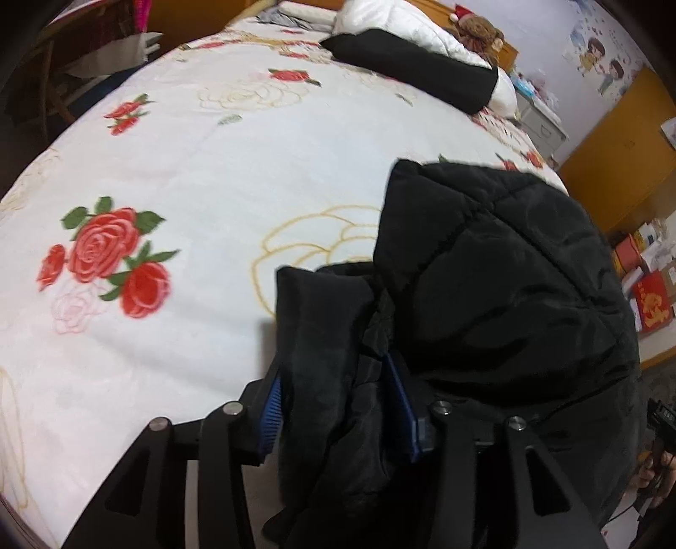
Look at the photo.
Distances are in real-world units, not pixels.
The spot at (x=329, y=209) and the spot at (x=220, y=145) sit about 0.16 m from each other.
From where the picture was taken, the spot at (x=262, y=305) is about 0.18 m away.
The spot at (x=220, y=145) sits 0.26 m from the camera.
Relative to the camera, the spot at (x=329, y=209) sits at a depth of 0.25 m.
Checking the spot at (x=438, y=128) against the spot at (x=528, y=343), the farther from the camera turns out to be the spot at (x=438, y=128).
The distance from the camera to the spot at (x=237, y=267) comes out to 0.19 m.
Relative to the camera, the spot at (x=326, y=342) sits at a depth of 0.11 m.
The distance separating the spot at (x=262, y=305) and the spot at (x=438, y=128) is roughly 0.53 m.
